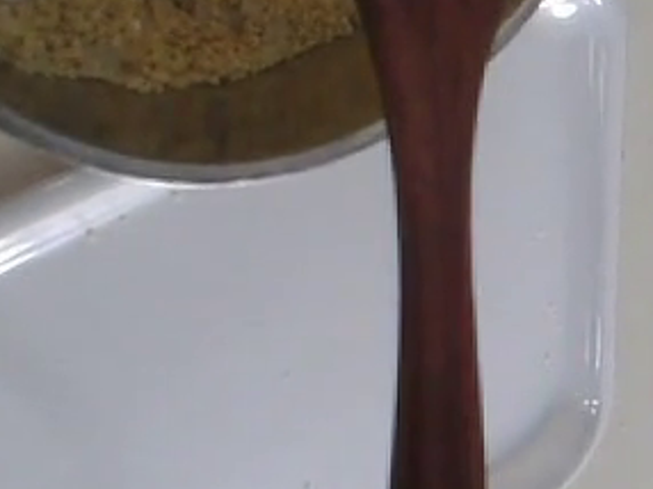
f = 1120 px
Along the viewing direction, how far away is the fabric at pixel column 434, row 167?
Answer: No fabric in view, so I can't say.
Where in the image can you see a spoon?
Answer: column 437, row 243
